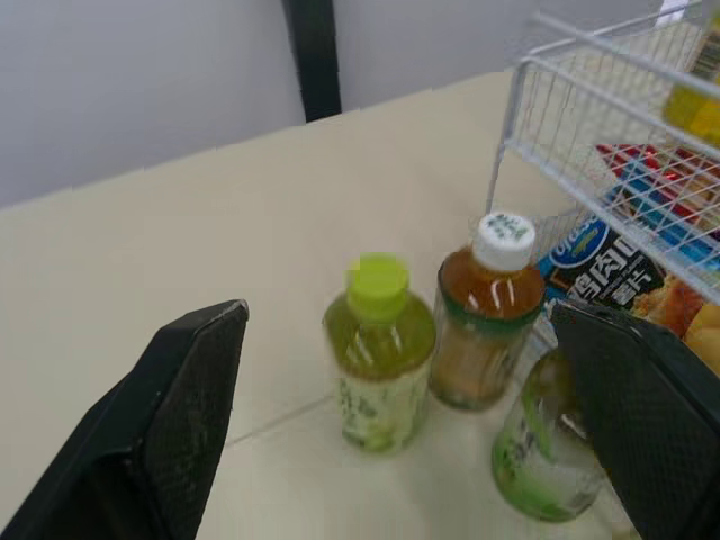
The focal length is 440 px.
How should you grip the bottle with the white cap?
Gently around its body, keeping it upright.

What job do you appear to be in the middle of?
You seem to be picking up or arranging drink bottles near a wire rack.

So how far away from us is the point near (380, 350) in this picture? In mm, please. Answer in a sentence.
The point near (380, 350) sits about 217 mm away.

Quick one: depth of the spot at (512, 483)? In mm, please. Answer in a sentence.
Its depth is about 259 mm.

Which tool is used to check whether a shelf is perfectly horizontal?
A spirit level

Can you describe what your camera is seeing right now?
Two dark gripper fingers reach over a pale tabletop with three drink bottles on it, beside a white wire rack holding colorful snack packages.

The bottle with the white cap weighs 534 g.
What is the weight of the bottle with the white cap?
534 g

